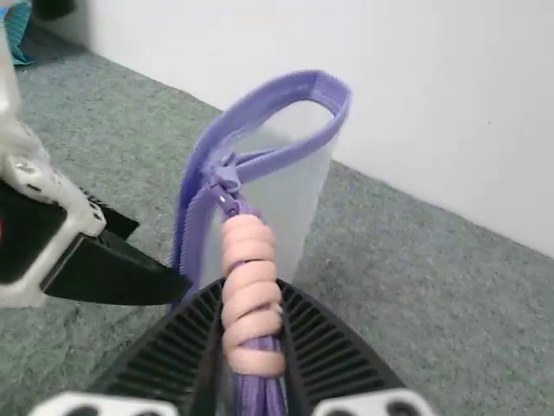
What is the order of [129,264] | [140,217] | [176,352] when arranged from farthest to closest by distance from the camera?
1. [140,217]
2. [129,264]
3. [176,352]

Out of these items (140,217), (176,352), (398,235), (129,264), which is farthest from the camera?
(398,235)

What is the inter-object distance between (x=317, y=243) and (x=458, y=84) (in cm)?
24.1

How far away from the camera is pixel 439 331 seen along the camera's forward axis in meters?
0.385

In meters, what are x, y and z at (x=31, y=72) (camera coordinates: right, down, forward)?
(-0.347, -0.185, 0.532)

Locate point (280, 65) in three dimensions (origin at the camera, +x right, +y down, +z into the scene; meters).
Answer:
(-0.007, -0.186, 0.510)

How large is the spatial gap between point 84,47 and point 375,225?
0.519m

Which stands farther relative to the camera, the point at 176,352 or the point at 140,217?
the point at 140,217

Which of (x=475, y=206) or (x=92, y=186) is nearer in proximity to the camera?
(x=92, y=186)

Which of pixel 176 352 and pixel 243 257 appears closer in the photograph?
pixel 176 352

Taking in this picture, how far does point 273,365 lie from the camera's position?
0.100 metres

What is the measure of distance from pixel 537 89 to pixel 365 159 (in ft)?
0.685

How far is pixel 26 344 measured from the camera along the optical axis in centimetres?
28.5

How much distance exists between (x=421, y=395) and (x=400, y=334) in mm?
56

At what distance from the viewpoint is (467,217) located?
0.533 m

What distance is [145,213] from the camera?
401 mm

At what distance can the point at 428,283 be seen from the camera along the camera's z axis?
428mm

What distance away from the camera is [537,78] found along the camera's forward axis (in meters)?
0.412

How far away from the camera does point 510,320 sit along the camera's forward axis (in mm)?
418

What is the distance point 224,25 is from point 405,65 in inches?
9.23

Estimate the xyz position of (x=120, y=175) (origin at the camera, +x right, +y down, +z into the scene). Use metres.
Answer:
(-0.183, -0.036, 0.433)

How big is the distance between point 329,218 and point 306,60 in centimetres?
20.3

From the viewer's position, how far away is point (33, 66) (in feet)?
1.782
